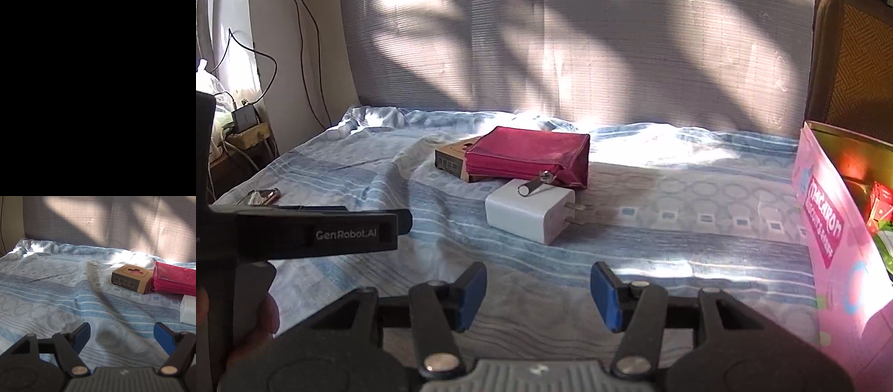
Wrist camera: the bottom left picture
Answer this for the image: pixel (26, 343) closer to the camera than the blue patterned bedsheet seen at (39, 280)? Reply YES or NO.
YES.
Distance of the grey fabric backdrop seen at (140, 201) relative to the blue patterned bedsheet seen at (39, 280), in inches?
11.8 inches.
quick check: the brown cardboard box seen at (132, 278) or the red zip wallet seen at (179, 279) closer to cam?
The red zip wallet.
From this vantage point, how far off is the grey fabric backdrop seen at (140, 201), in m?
0.318 meters.
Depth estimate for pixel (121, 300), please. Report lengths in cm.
22.4 centimeters.
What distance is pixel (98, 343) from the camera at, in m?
0.163 meters.
